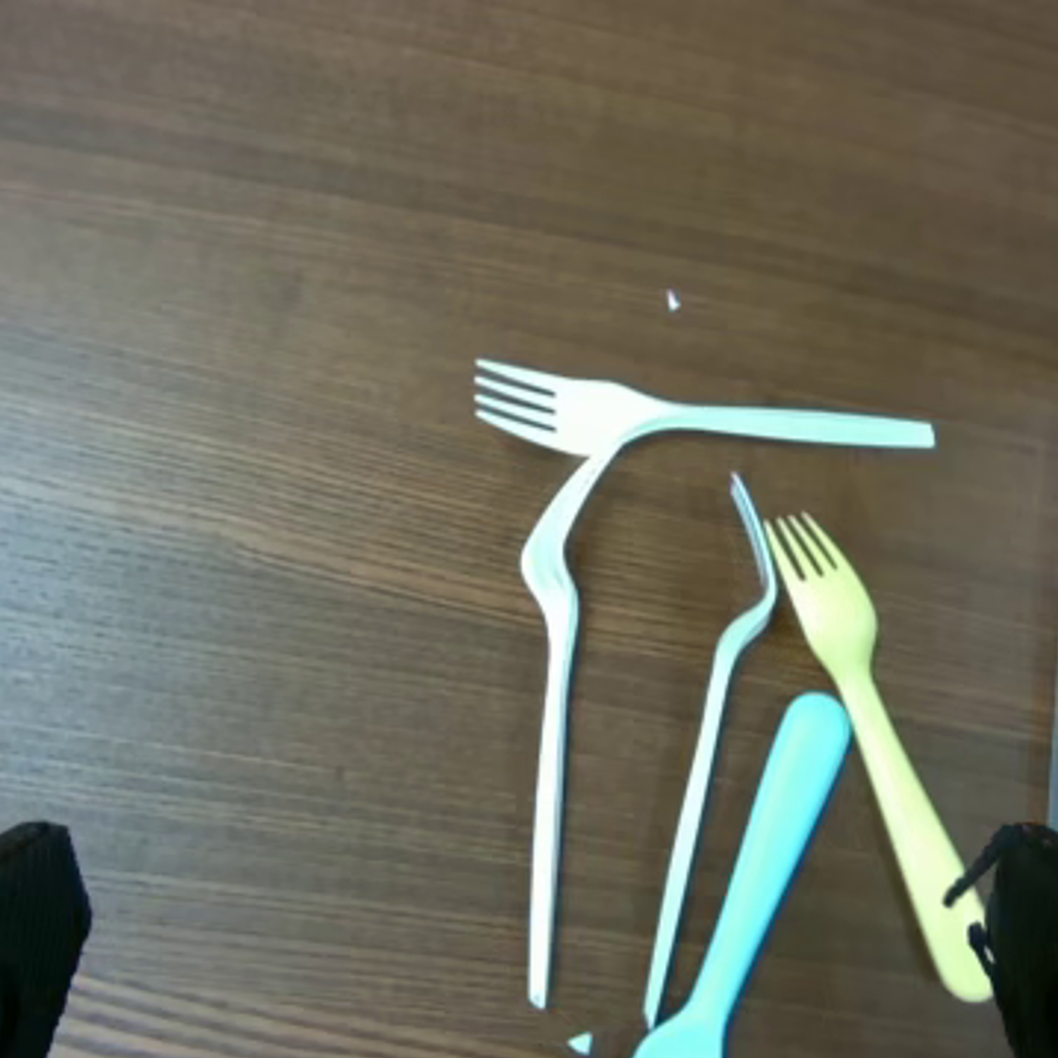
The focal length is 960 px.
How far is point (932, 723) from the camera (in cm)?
31.4
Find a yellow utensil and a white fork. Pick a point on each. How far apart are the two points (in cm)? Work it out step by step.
Yellow utensil: pixel (829, 599), depth ≈ 31.5 cm
White fork: pixel (582, 417), depth ≈ 32.4 cm
Difference across the image ≈ 10.2 cm
Depth difference = 32.4 - 31.5 = 0.9 cm
Total distance = sqrt(difference across the image^2 + depth difference^2) = sqrt(10.2^2 + 0.9^2) = 10.2 cm
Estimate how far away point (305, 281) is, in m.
0.33
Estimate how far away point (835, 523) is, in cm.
32.8
